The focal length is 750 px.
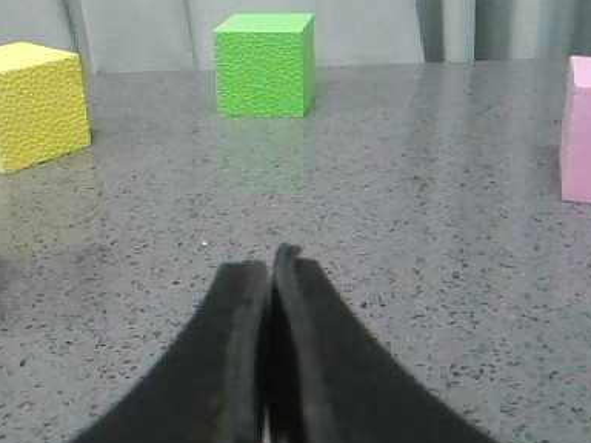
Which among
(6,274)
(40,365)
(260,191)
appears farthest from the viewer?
(260,191)

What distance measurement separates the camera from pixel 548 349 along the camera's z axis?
27.7cm

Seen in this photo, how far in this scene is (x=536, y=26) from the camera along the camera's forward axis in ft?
2.099

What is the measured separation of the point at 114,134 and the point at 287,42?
0.130 metres

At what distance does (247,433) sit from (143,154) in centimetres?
39.1

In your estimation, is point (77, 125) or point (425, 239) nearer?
point (425, 239)

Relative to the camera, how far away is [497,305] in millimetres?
302

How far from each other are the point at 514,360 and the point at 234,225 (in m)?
0.151

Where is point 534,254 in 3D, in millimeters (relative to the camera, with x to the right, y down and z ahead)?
(104, 14, 337)

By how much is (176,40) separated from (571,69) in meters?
0.347

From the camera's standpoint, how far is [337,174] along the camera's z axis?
16.68 inches

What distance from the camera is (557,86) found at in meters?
0.560

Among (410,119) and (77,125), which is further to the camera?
(410,119)

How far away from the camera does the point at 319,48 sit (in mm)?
633

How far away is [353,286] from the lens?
318 millimetres

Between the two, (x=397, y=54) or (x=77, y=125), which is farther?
(x=397, y=54)

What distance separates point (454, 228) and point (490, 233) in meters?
0.016

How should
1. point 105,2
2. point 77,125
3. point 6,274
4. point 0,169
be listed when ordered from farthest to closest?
point 105,2, point 77,125, point 0,169, point 6,274

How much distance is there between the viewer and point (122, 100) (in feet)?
1.839

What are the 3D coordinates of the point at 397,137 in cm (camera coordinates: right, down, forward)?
(6.4, -5.3, 47.4)

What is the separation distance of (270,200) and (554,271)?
14.3cm

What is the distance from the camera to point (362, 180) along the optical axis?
41.4 centimetres

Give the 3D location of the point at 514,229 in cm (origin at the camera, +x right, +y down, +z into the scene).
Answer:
(10.1, 0.3, 35.8)
